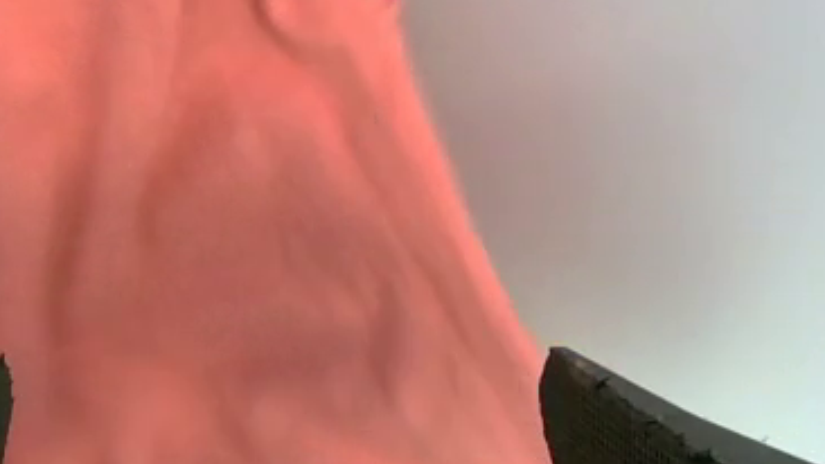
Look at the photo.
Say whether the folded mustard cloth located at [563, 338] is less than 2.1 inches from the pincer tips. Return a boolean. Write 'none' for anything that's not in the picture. none
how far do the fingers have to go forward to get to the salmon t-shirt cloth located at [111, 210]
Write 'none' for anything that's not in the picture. About 2.4 inches.
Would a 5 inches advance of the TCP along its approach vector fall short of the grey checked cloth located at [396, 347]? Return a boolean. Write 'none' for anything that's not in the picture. none
